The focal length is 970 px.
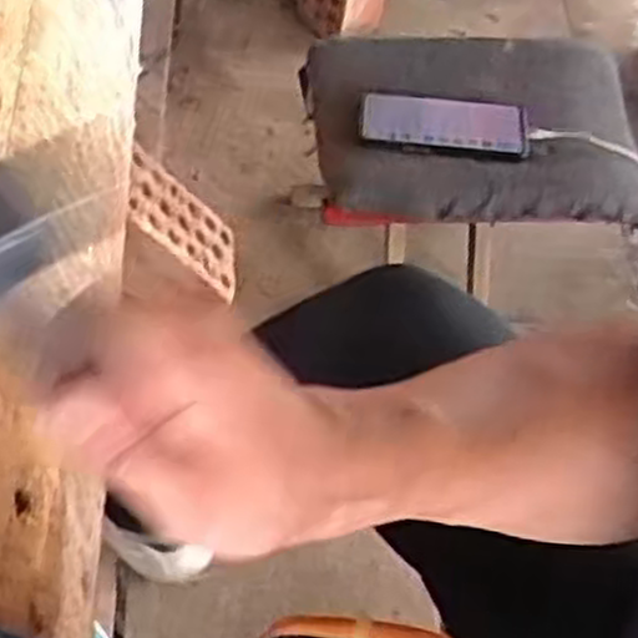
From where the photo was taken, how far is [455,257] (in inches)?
46.90

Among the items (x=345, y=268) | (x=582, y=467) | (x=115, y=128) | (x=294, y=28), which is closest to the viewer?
(x=582, y=467)

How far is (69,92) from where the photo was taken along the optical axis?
57.1 centimetres

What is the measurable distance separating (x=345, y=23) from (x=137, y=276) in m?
0.545

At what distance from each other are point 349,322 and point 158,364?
311 mm

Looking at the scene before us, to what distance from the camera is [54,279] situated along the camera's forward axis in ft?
1.646

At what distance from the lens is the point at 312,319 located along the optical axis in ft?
2.051

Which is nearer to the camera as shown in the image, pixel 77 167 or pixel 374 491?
pixel 374 491

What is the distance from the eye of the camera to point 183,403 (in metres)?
0.318

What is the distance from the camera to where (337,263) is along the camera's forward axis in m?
1.167

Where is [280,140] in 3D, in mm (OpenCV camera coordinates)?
(-51, -238, 1277)

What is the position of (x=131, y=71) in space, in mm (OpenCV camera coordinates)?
(-141, -186, 712)

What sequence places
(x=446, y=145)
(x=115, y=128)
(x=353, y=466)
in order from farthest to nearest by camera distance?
(x=446, y=145) > (x=115, y=128) > (x=353, y=466)

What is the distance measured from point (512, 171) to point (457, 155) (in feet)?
0.173

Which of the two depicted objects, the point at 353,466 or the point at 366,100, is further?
the point at 366,100

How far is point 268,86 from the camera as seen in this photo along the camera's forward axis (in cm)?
146.5

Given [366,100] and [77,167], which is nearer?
[77,167]

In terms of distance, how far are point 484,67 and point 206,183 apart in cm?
39.6

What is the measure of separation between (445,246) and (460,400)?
0.782 meters

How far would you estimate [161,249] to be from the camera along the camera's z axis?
1005 mm

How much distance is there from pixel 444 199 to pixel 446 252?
0.282 meters

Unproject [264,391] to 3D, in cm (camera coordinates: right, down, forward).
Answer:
(-2.0, 2.5, 34.9)

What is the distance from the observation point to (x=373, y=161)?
920 millimetres
